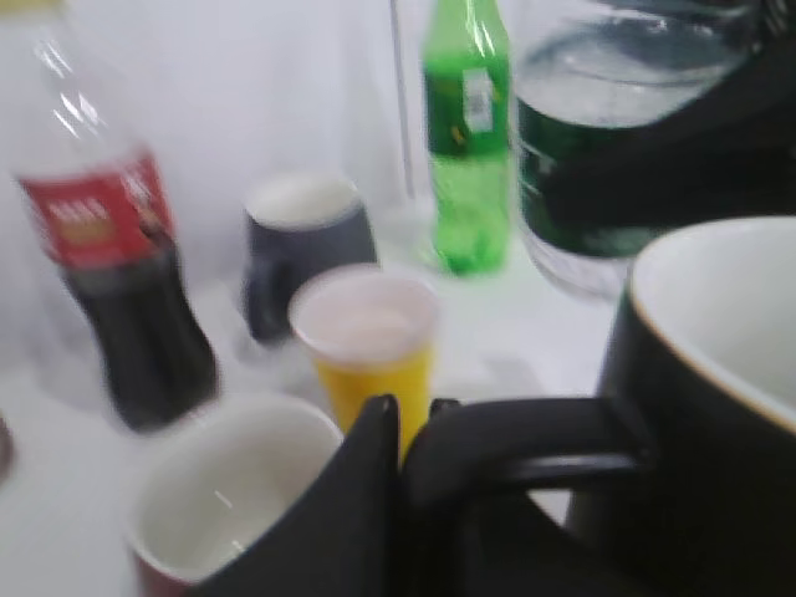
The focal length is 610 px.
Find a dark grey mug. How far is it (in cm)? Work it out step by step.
Pixel: (305, 243)
Edge pixels: (249, 259), (377, 259)
Size in the image = 377 − 249 = 128 px
Real size ≈ 8.5 cm
Depth = focal length × real size ÷ size in the image = 610 × 8.5 ÷ 128 = 40.5 cm
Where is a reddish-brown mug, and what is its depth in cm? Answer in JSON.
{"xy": [223, 498], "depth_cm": 24.7}
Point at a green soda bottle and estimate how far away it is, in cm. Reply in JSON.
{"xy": [468, 138], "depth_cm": 40.6}
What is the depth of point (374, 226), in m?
0.55
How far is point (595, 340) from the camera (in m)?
0.39
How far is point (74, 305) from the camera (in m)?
0.44
